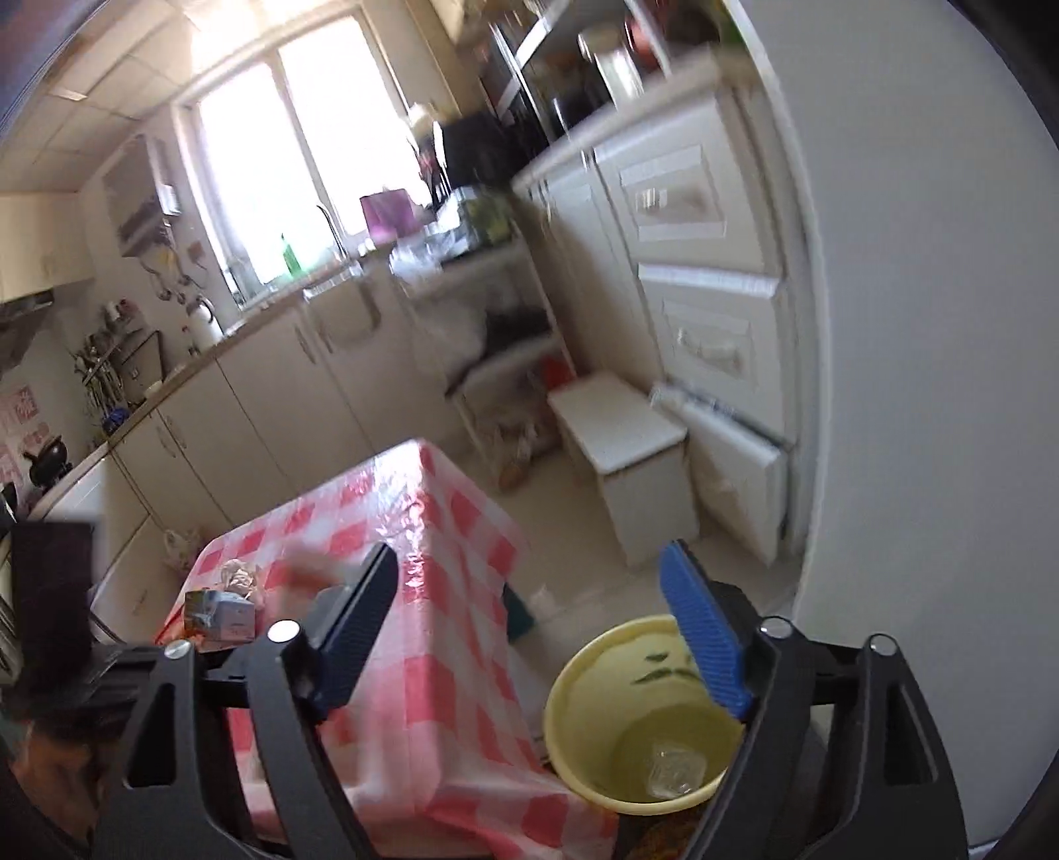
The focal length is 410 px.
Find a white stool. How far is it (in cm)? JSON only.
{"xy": [612, 431], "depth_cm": 74.2}
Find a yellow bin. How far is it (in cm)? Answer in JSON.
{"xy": [637, 735], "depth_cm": 43.2}
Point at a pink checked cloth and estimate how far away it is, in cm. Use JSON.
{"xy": [428, 747], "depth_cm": 18.7}
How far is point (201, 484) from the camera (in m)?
1.216
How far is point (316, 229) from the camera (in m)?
1.466
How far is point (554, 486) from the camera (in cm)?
109.7
